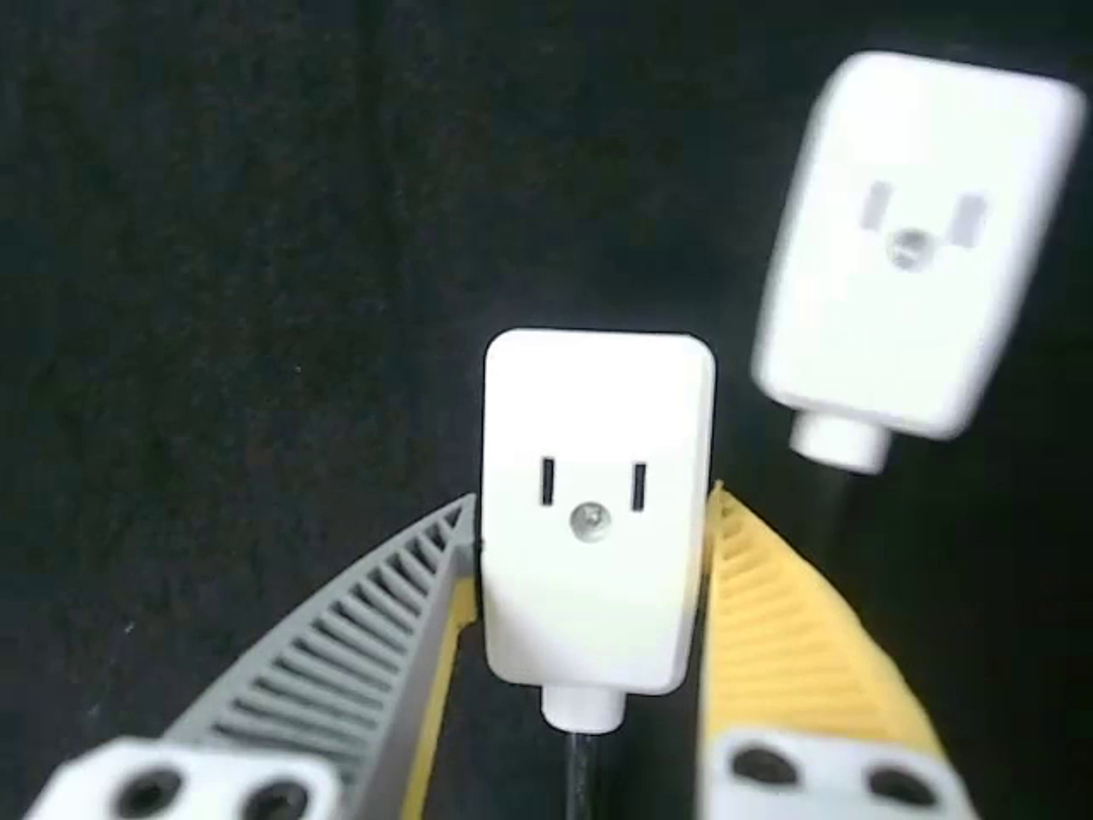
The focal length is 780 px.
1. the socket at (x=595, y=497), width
3.0 centimeters
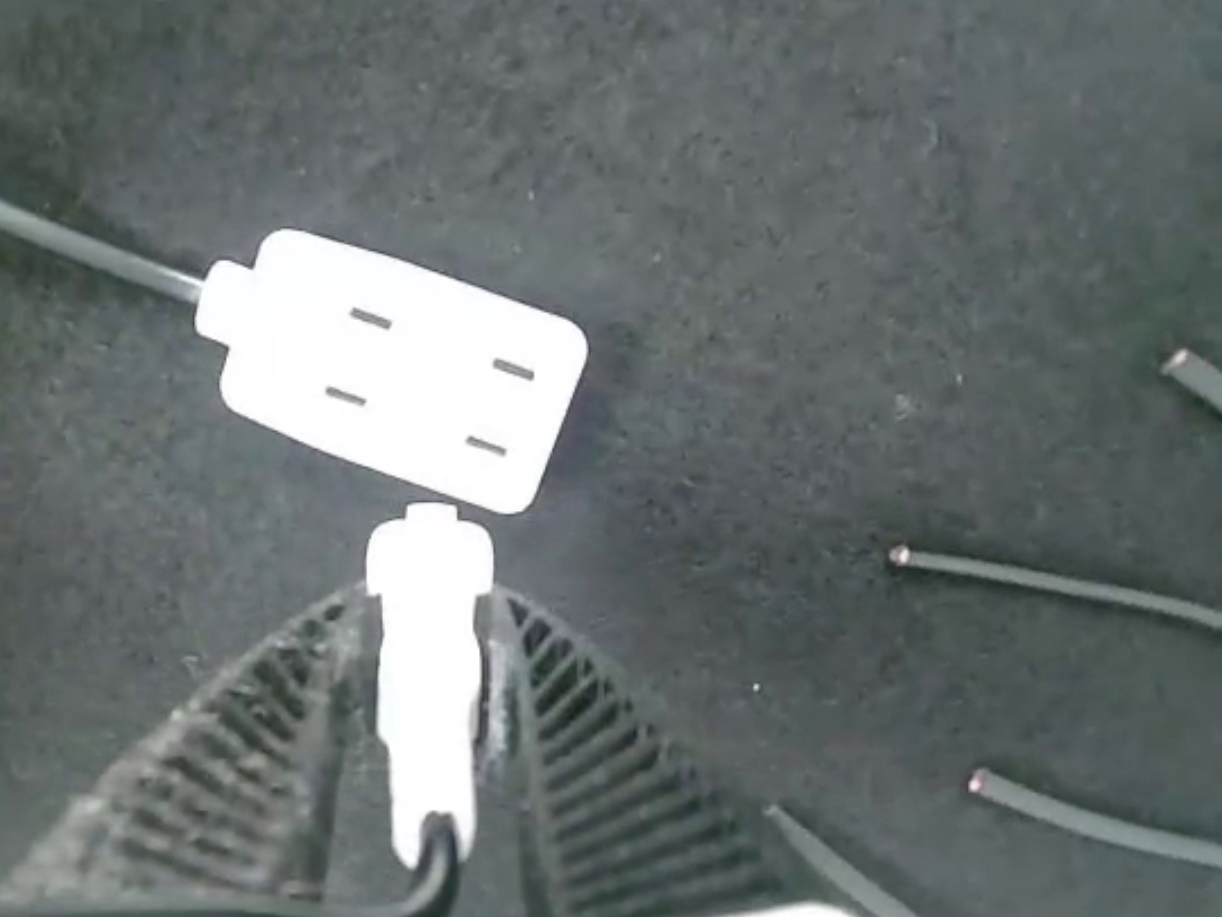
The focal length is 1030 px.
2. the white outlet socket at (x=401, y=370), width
3.1 centimeters
